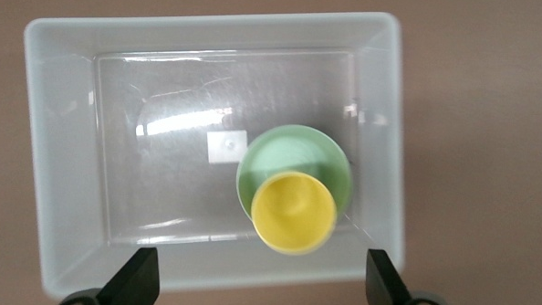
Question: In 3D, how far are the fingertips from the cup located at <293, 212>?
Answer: 20.2 cm.

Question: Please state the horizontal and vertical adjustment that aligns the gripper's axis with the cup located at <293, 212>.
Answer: 1.9 cm to the right, then 3.3 cm down.

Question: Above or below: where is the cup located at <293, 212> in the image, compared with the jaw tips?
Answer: Above.

